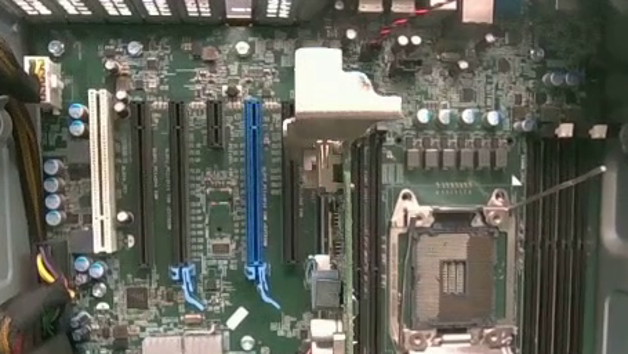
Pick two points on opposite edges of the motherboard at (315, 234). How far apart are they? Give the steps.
True span: about 31.0 cm
Edge pixels: (63, 239), (595, 230)
Apparent span = sqrt((595 - 63)^2 + (239 - 230)^2) = 532 px
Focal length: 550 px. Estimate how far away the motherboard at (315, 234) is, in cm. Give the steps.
Distance from the camera = focal length * true span / apparent span = 550 * 31.0 / 532 = 32.0 cm
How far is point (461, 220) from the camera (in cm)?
31.6
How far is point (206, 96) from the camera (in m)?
0.30
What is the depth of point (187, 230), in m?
0.30
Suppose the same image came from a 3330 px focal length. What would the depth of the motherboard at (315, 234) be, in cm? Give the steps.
Distance from the camera = focal length * true span / apparent span = 3330 * 31.0 / 532 = 194.0 cm
